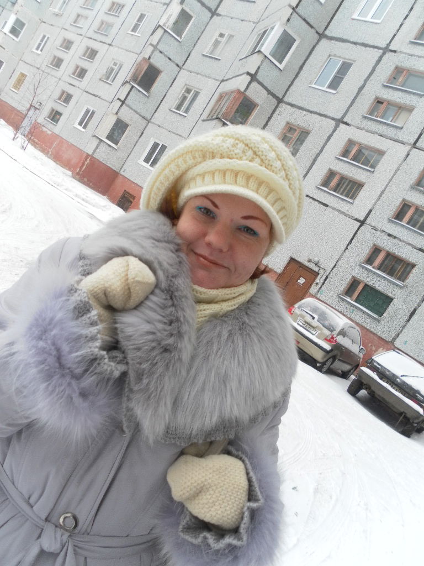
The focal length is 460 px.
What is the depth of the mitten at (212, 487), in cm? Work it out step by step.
Edge pixels: (167, 482), (248, 482)
Real size ~ 10.8 cm
Apparent size = 248 - 167 = 81 px
Distance from the camera = focal length * real size / apparent size = 460 * 10.8 / 81 = 61.3 cm
